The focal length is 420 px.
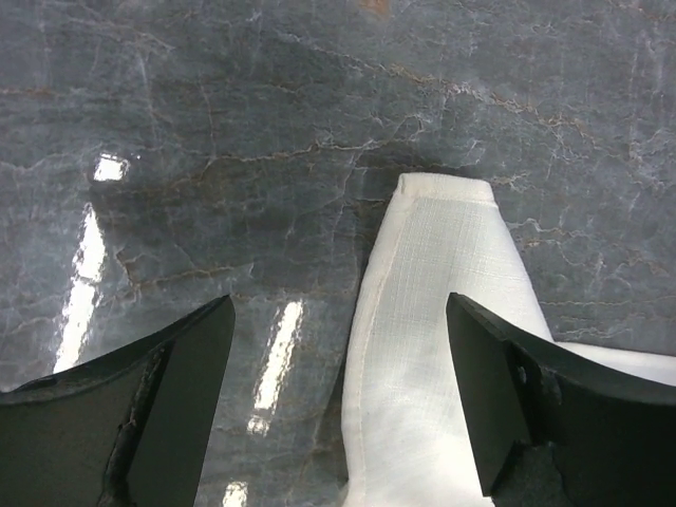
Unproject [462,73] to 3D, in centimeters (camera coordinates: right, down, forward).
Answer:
(5.2, -8.0, 18.0)

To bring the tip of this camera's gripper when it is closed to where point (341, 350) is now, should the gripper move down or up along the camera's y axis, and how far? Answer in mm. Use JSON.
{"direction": "down", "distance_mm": 25}

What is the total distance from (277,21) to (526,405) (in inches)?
5.76

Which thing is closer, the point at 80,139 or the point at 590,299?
the point at 80,139

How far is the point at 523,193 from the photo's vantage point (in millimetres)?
209

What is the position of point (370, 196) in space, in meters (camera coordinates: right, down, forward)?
(0.011, -0.025, 0.179)

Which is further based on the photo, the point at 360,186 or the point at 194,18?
the point at 360,186

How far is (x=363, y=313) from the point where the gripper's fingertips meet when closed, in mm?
43

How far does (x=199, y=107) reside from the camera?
14.7 cm

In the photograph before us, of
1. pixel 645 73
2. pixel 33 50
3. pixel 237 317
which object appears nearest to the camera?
pixel 33 50

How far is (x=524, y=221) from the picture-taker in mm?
213

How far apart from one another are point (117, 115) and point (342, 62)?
8.4 cm

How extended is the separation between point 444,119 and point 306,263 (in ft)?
0.287

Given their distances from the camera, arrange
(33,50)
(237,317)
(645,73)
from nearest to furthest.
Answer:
(33,50)
(237,317)
(645,73)

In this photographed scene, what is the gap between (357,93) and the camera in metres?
0.166

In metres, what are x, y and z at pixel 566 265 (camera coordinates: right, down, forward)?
(0.126, 0.006, 0.232)

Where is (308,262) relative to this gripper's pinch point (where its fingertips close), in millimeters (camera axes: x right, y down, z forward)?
(-13, -16, 26)

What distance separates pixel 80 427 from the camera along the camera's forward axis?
0.209ft

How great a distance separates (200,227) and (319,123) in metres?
0.062

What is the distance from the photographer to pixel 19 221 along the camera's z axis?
135 mm

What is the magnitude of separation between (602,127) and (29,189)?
0.259 m

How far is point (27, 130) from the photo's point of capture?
131mm

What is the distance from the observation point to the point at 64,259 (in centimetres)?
14.3

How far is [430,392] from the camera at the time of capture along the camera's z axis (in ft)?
0.707

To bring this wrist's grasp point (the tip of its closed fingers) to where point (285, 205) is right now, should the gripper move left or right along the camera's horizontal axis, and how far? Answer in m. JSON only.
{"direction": "left", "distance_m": 0.022}
